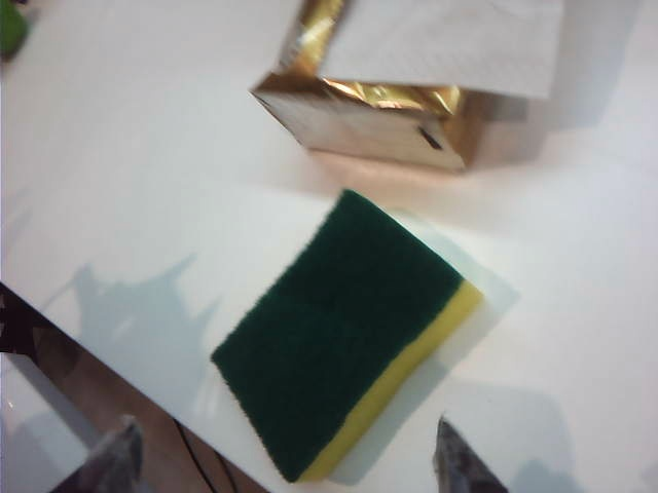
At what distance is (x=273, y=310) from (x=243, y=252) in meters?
0.072

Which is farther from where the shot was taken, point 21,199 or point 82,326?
point 21,199

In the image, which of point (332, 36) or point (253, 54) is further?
point (253, 54)

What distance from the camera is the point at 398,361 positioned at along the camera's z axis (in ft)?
0.577

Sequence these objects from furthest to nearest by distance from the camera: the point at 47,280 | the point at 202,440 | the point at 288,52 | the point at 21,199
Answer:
the point at 21,199, the point at 47,280, the point at 202,440, the point at 288,52

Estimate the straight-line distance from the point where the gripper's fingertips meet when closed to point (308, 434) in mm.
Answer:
91

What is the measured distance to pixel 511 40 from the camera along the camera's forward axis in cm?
16.8

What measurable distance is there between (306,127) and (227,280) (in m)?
0.099

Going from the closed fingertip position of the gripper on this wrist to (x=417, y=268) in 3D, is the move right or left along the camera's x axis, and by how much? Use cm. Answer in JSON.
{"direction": "right", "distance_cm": 4.1}

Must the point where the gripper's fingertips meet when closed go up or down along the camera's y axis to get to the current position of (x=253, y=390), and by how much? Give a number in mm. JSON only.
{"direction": "down", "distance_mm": 25}

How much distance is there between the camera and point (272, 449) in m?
0.185

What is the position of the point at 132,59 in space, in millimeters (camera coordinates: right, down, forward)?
(-181, -166, 420)

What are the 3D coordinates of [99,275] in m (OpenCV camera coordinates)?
(-0.171, 0.022, 0.341)

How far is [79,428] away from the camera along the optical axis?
322 millimetres

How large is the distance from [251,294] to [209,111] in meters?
0.149

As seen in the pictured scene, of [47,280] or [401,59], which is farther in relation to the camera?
[47,280]

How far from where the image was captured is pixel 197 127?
0.333m

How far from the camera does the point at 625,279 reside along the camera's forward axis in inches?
6.45

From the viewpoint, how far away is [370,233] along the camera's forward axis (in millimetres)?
193

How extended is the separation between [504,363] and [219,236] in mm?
179

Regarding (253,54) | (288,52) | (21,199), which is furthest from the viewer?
(21,199)

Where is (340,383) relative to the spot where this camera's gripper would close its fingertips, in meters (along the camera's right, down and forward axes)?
(0.011, 0.016, 0.084)

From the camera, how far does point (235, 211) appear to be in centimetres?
28.4

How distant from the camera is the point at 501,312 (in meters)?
0.183

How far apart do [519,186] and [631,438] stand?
0.325 feet

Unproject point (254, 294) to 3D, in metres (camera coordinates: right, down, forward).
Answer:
(-0.044, 0.027, 0.255)

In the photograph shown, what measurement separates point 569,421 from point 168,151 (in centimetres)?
30.2
